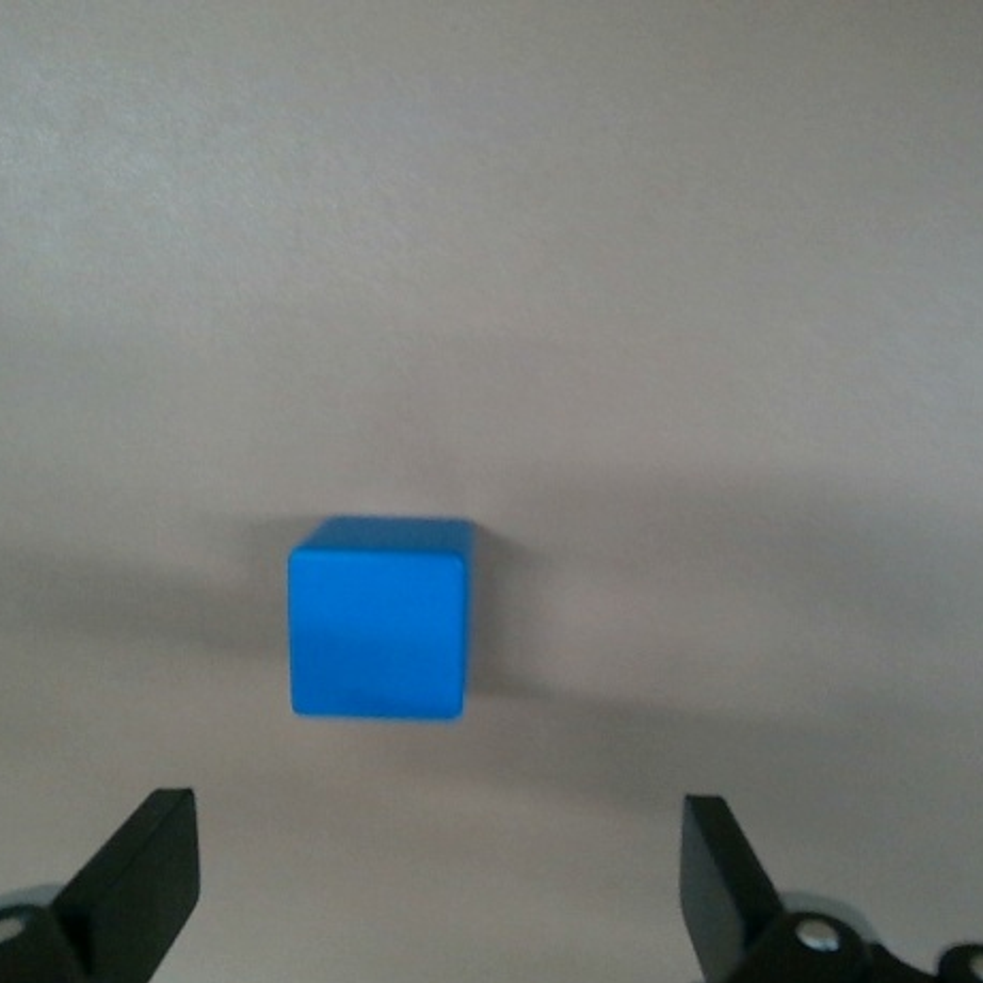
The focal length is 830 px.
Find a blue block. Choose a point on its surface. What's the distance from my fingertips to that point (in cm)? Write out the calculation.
Where the fingertips would meet: pixel (447, 815), depth ≈ 16.4 cm
Blue block: pixel (376, 585), depth ≈ 22.2 cm
Ahead = object depth - fingertip depth = 22.2 - 16.4 = 5.8 cm
Right of the fingertips ≈ -2.3 cm
Down from the fingertips ≈ -4.1 cm
Distance = sqrt(ahead^2 + right^2 + down^2) = sqrt(5.8^2 + (-2.3)^2 + (-4.1)^2) = 7.5 cm
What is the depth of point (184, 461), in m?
0.26
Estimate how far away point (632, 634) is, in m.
0.27
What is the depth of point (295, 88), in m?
0.24
